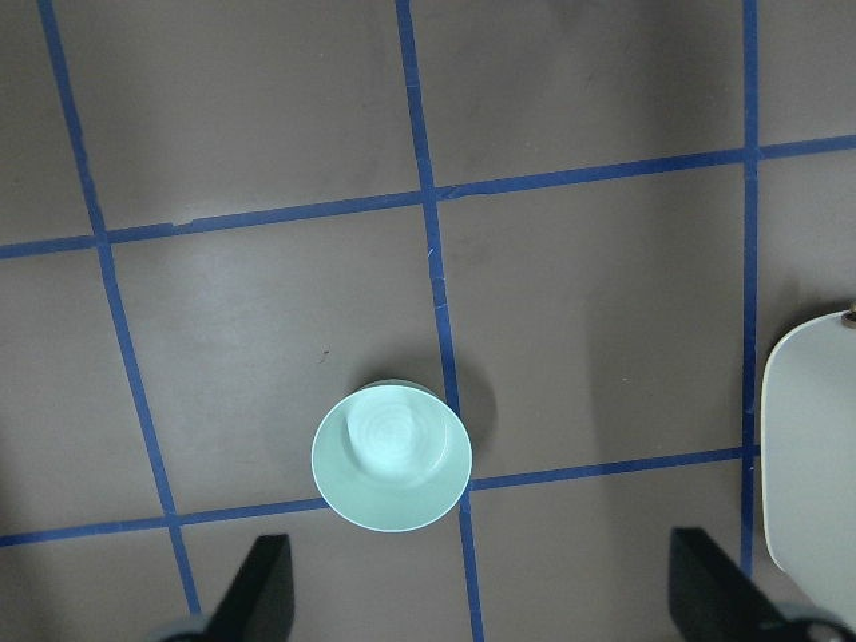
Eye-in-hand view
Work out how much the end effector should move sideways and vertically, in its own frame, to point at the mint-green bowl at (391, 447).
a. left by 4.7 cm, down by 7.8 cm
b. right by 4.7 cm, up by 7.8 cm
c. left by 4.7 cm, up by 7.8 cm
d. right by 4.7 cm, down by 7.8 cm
a
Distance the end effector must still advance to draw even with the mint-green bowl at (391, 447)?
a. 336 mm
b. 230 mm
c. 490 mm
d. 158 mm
a
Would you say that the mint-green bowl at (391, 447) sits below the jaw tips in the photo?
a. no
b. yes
a
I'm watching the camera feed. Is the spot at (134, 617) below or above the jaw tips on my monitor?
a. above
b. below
b
